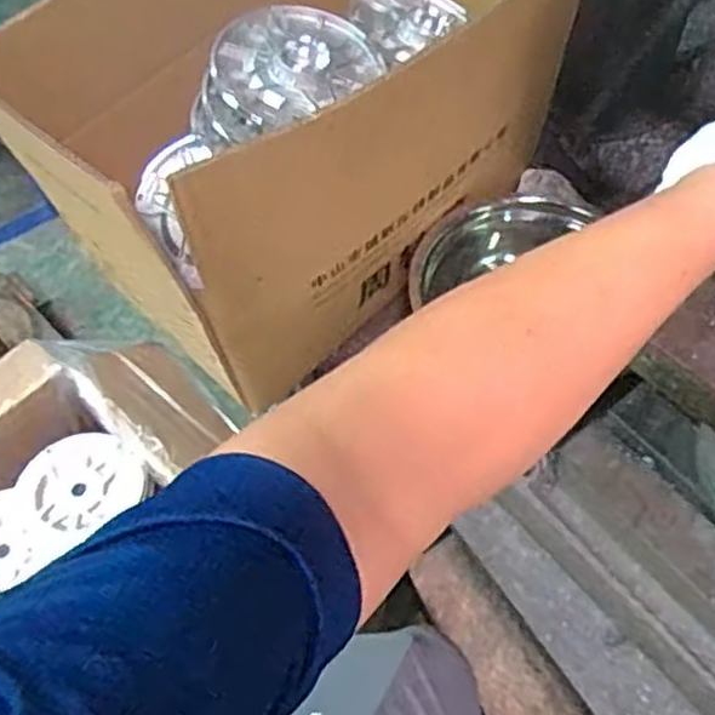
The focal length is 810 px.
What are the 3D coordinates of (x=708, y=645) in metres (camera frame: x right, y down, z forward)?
(0.260, 0.212, 0.616)

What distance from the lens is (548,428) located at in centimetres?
35.3

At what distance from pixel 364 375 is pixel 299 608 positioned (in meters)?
0.091

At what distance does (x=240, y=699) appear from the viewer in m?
0.287

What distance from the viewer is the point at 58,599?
25.2 centimetres

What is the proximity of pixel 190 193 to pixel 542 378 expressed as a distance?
308 mm

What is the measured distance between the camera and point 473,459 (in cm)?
33.8

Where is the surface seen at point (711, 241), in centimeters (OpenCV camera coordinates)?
(16.5, -5.4, 37.1)

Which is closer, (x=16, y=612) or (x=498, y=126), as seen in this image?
(x=16, y=612)

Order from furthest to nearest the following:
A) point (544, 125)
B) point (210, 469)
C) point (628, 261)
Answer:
point (544, 125) → point (628, 261) → point (210, 469)

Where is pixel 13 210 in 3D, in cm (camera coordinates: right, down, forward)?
(-79.6, -34.3, 188.1)

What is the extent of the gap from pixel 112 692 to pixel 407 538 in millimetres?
129

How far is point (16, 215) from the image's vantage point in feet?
6.170

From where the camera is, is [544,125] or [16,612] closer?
[16,612]

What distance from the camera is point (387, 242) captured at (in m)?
0.752

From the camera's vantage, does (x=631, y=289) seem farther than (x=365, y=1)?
No

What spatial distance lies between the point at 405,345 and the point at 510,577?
42.2cm

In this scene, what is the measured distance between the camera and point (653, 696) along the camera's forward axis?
0.639 metres

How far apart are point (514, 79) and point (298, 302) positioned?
0.279 metres

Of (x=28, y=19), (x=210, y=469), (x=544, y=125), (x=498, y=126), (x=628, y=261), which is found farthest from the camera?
(x=544, y=125)

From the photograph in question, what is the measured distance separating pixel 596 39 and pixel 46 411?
2.422 ft

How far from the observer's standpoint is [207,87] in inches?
24.44

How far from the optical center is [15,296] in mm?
1527
